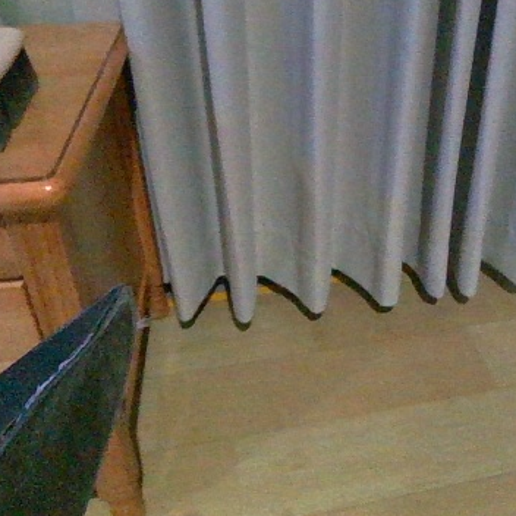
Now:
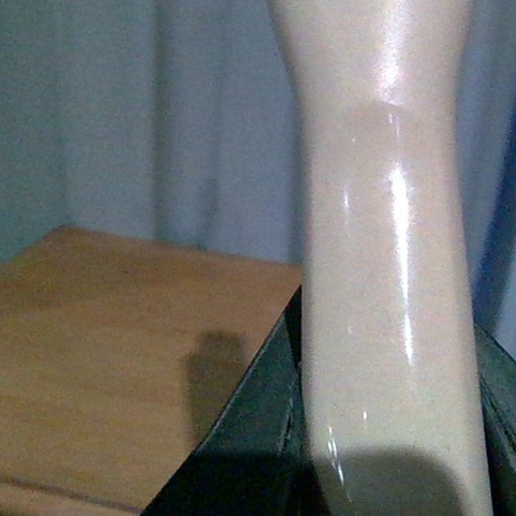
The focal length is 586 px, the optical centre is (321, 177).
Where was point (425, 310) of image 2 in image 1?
moved
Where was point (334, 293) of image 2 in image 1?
moved
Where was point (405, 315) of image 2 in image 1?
moved
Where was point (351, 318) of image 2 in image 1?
moved
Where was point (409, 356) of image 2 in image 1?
moved
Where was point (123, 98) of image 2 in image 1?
out of view
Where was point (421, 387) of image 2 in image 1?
moved
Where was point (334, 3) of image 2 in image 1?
out of view
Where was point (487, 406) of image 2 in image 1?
on the gripper
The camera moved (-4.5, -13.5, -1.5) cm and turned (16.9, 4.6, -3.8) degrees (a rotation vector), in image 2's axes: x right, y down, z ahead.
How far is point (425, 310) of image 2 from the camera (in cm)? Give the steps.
Same point in image 1: it moved, so can't triangulate
Estimated depth ≈ 7.3 cm
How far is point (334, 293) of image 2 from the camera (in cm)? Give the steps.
Same point in image 1: it moved, so can't triangulate
Estimated depth ≈ 7.5 cm
